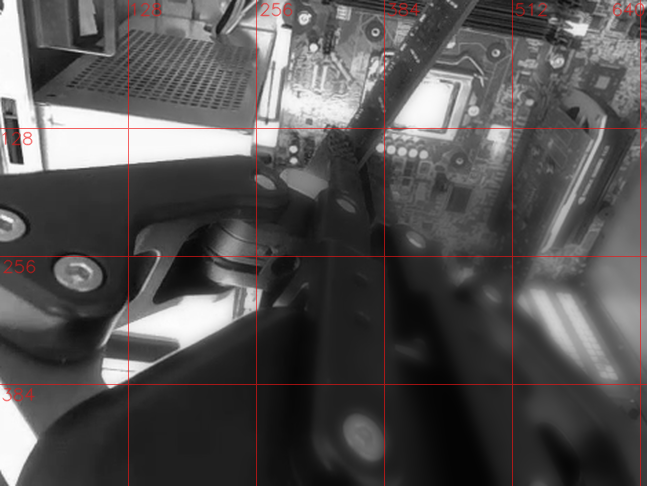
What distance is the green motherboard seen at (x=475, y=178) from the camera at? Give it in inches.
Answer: It's 14.8 inches away.
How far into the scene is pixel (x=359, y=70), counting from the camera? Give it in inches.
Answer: Somewhere near 13.1 inches.
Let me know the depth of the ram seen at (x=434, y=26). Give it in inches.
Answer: Estimated at 5.7 inches.
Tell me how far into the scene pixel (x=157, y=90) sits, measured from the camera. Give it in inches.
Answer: Looks like 8.9 inches.
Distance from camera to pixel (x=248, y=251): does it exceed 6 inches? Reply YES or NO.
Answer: NO
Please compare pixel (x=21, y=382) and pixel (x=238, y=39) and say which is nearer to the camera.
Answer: Going with pixel (x=21, y=382).
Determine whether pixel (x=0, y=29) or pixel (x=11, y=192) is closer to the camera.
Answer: pixel (x=11, y=192)
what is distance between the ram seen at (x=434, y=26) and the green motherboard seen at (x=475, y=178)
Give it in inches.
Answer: It comes to 9.6 inches.
